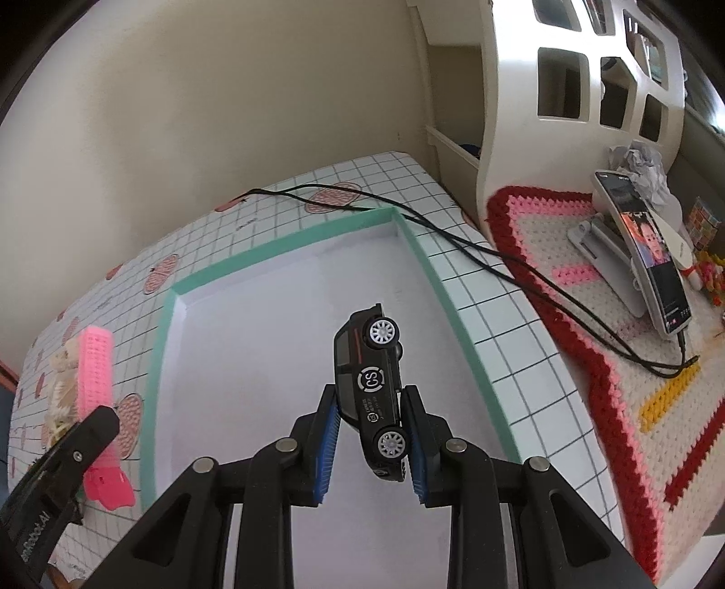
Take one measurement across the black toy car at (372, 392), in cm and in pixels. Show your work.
Actual size ~ 2.4 cm
Endpoints: (337, 395), (399, 391)
Size in the image = sqrt((399 - 337)**2 + (395 - 391)**2) = 62 px
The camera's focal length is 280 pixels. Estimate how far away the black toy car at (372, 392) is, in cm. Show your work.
Distance from the camera = focal length * actual size / size in the image = 280 * 2.4 / 62 = 10.8 cm
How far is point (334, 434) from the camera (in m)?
0.099
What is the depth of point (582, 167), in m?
0.197
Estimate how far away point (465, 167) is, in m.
0.324
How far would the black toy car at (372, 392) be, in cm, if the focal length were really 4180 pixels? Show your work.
Distance from the camera = focal length * actual size / size in the image = 4180 * 2.4 / 62 = 161.8 cm
